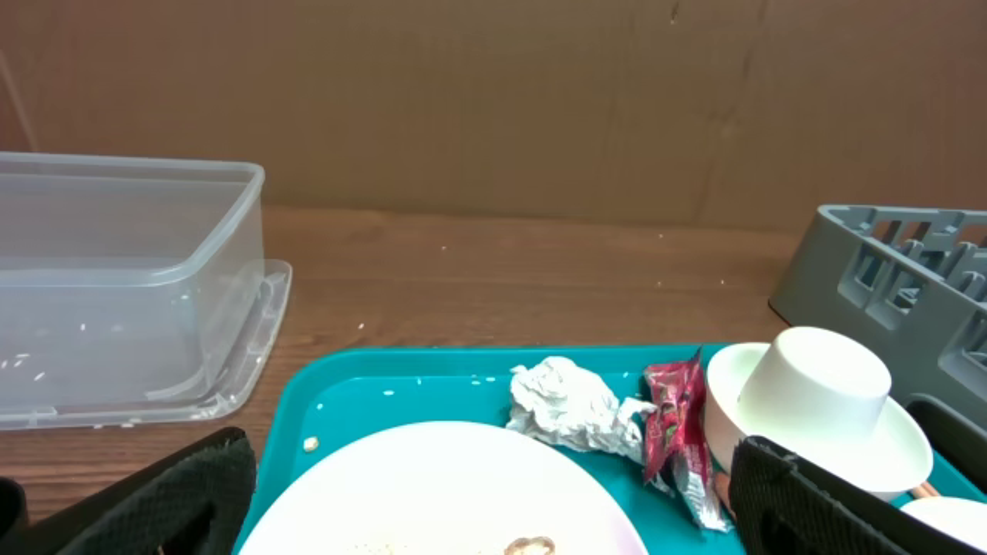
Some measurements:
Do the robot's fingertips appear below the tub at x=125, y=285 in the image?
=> Yes.
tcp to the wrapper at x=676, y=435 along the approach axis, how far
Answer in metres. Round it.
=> 0.14m.
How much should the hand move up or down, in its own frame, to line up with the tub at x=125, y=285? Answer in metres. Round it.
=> 0.04m down.
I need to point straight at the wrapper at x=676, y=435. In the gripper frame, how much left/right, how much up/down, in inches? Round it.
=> 4in right / 5in down.
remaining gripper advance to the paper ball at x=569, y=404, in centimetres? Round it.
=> 17cm.
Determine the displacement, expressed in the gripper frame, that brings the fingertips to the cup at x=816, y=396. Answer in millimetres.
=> 168mm right / 96mm down / 135mm forward.
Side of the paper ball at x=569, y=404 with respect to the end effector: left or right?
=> Right.
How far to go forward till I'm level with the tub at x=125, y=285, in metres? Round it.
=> 0.15m.
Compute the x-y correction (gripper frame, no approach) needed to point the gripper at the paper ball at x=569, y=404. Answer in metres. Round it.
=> 0.05m right / 0.13m down.
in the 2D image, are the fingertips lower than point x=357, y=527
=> No.
